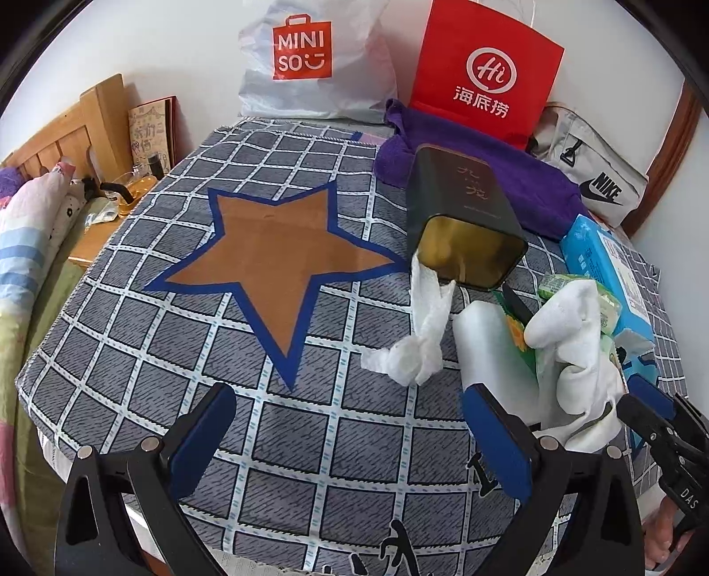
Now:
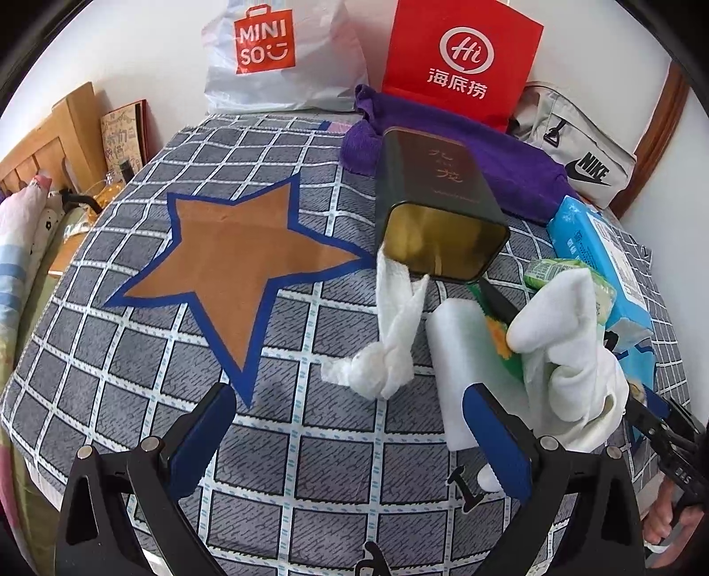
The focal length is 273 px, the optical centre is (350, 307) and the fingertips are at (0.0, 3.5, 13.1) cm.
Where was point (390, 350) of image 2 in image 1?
[423, 342]
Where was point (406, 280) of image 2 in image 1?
[435, 284]
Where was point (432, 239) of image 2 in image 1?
[458, 248]
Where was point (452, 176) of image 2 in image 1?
[479, 193]
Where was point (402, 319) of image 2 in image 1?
[433, 317]
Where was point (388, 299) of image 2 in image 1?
[421, 299]
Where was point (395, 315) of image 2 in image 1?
[426, 313]
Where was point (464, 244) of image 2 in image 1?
[485, 255]
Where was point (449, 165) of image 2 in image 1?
[476, 183]
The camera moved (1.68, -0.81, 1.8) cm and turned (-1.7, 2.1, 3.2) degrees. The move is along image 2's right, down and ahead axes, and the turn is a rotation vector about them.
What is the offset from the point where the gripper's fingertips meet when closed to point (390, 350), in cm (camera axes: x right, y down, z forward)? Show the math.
Match in image 1: (423, 342)
Lens distortion: too large to triangulate
Depth ≈ 13.6 cm
Right of the camera = (x − centre x) × depth ÷ focal length = (390 − 350) × 13.6 ÷ 273 = 2.0 cm
Down from the camera = (y − centre y) × depth ÷ focal length = (350 − 307) × 13.6 ÷ 273 = 2.1 cm
From the fingertips = (right, down, depth) − fingertips = (2.0, 2.1, 13.6) − (0.0, 3.5, 13.1) = (2.0, -1.4, 0.5) cm
If I closed now, would that point be between the fingertips? maybe
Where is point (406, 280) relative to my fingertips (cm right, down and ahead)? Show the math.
Match in image 1: (435, 284)
Lens distortion: too large to triangulate
Depth ≈ 17.0 cm
Right of the camera = (x − centre x) × depth ÷ focal length = (406 − 350) × 17.0 ÷ 273 = 3.5 cm
Down from the camera = (y − centre y) × depth ÷ focal length = (280 − 307) × 17.0 ÷ 273 = -1.7 cm
From the fingertips = (right, down, depth) − fingertips = (3.5, -1.7, 17.0) − (0.0, 3.5, 13.1) = (3.5, -5.2, 3.9) cm
If I closed now, would that point be between the fingertips? no
